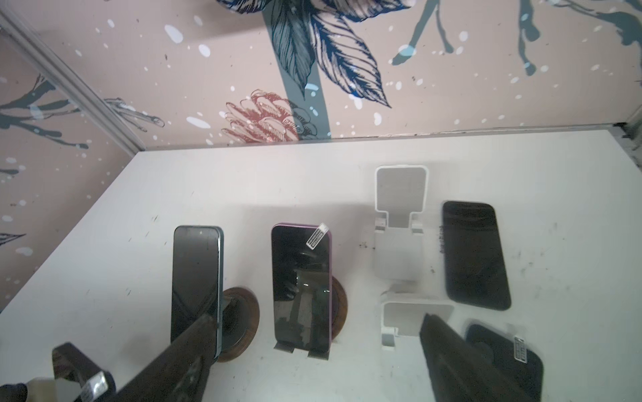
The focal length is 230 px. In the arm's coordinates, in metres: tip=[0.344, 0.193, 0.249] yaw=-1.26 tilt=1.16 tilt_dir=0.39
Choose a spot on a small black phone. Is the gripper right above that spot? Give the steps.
Small black phone: at (197, 268)
Where the gripper would land: (355, 371)
Gap right in the picture ≈ -0.175 m
Gap up in the picture ≈ 0.093 m
Picture right, in the arm's axes = (cos(yaw), sin(yaw)) = (cos(-1.26), sin(-1.26)) = (0.306, -0.952)
Picture up, in the arm's axes = (-sin(yaw), cos(yaw)) = (0.952, 0.306)
Move = gap right * picture right + gap up * picture up = -0.175 * (0.306, -0.952) + 0.093 * (0.952, 0.306) = (0.035, 0.195) m
New position = tip + move = (0.344, 0.193) + (0.035, 0.195) = (0.379, 0.388) m
Length of the move = sqrt(0.035^2 + 0.195^2) = 0.198 m
Lined up (within 0.02 m)? 0.198 >= 0.02, so no
